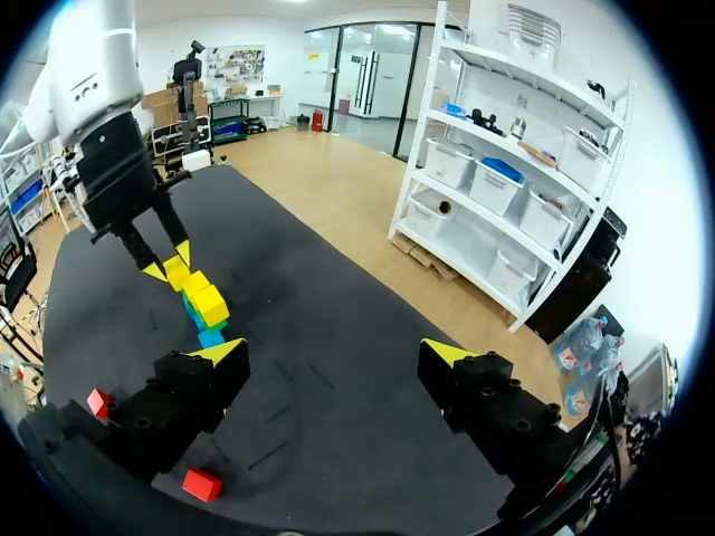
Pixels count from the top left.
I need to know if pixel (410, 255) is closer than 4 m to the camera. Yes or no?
Yes
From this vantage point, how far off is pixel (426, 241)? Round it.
1.5 m
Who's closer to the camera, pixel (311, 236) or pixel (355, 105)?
Pixel (311, 236)
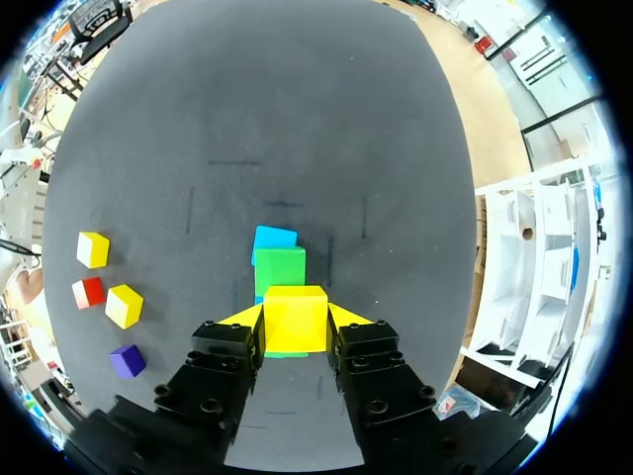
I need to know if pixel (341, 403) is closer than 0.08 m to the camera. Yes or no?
No
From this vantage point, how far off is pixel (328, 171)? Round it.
0.2 m
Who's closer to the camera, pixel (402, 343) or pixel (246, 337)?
Pixel (246, 337)
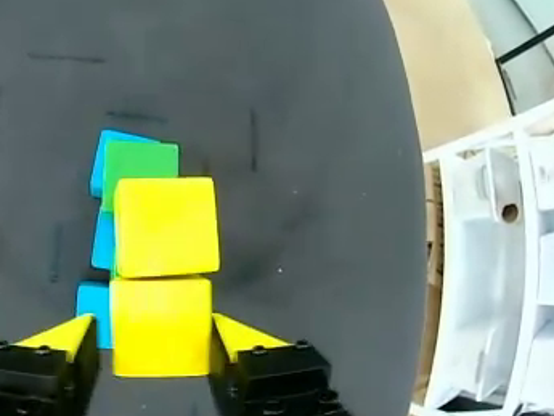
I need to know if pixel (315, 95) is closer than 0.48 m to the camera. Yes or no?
Yes
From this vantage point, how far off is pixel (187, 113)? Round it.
0.2 m
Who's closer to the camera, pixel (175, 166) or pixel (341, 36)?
Pixel (175, 166)
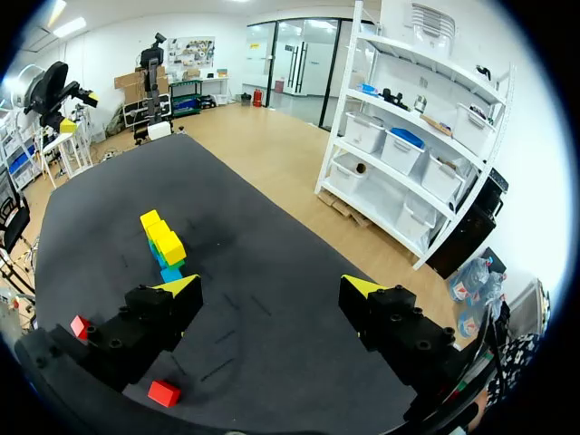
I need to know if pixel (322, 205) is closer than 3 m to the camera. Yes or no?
Yes
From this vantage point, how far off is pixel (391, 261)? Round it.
1.2 m
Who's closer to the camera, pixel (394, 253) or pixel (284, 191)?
Pixel (394, 253)
